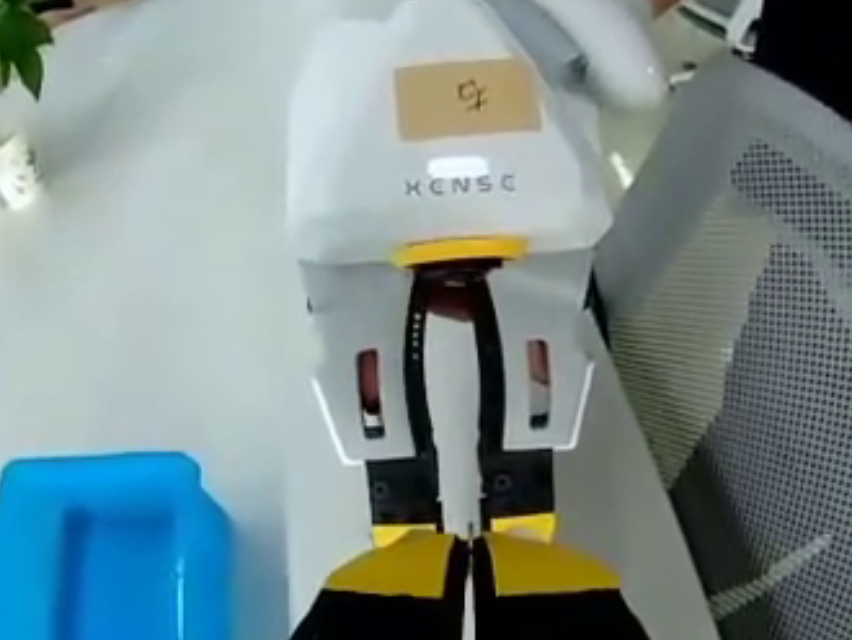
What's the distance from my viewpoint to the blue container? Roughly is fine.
8 inches.
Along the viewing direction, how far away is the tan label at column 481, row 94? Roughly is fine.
4 inches.
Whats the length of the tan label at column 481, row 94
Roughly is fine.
1 inch.
